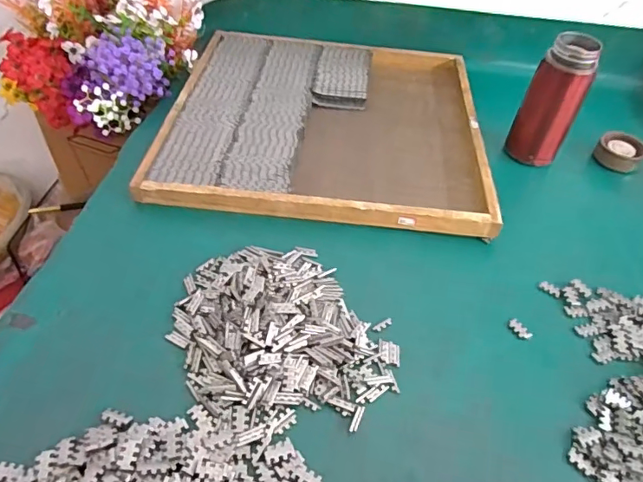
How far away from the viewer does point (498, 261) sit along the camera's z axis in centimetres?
53.0

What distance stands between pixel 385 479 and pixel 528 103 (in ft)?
1.559

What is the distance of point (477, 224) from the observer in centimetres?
52.8

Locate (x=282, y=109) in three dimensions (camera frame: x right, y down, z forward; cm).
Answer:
(-5.2, -17.3, 65.6)

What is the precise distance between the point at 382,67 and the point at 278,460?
636 mm

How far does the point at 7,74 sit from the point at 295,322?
1.952 ft

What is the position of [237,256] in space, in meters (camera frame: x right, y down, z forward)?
(-0.083, 0.015, 0.497)

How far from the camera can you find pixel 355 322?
453 mm

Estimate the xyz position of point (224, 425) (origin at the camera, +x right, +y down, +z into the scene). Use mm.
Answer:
(-74, 141, 382)

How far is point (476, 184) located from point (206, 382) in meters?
0.383

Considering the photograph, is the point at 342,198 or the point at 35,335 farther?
the point at 342,198

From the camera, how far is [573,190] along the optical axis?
2.110 ft

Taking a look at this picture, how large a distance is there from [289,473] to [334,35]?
0.667 meters

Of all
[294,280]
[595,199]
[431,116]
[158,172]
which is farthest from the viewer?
[431,116]

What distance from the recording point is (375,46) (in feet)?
2.608

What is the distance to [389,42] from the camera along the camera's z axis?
79.0 cm

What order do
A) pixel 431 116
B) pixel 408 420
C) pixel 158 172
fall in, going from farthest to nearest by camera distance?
pixel 431 116 → pixel 158 172 → pixel 408 420

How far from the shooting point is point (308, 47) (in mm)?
782

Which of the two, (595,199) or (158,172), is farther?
(595,199)

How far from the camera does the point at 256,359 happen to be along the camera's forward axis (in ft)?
1.338

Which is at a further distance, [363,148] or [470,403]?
[363,148]

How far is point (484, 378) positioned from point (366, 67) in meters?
0.509

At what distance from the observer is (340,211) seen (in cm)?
53.7
